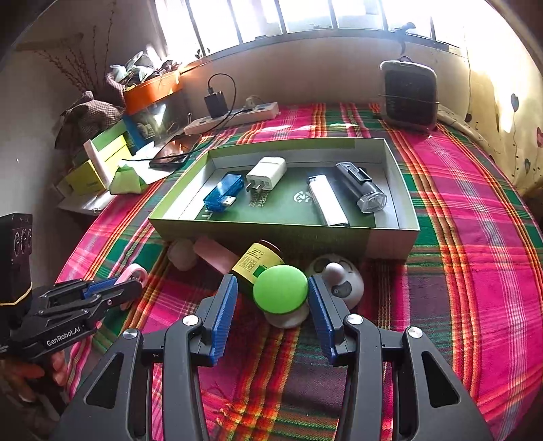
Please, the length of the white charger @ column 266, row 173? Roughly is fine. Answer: Around 5 cm long.
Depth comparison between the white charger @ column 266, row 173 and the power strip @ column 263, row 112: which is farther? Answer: The power strip is more distant.
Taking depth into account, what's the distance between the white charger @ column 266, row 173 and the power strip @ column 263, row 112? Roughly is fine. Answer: Best guess: 29 cm.
